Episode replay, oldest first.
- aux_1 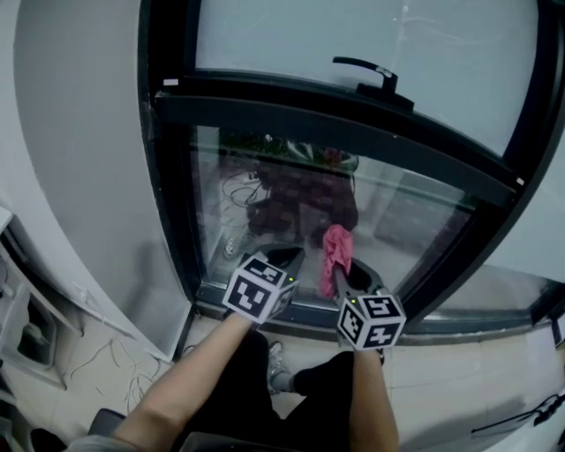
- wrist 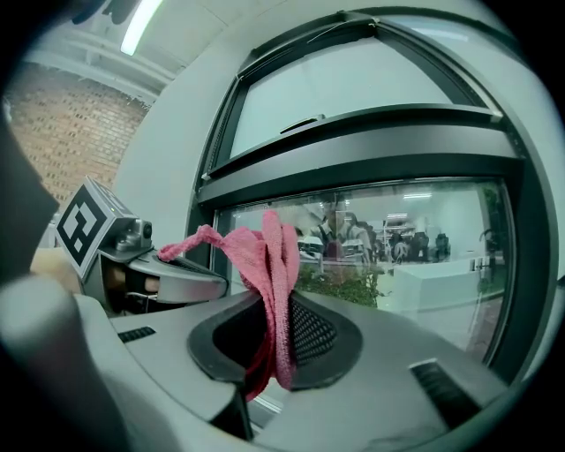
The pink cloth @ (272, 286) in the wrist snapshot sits 8 cm from the camera.
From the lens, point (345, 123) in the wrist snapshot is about 22 cm away.
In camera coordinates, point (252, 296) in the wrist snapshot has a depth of 7 cm.
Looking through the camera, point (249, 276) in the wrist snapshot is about 8 cm away.
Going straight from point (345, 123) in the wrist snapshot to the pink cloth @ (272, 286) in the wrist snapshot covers 32 cm.
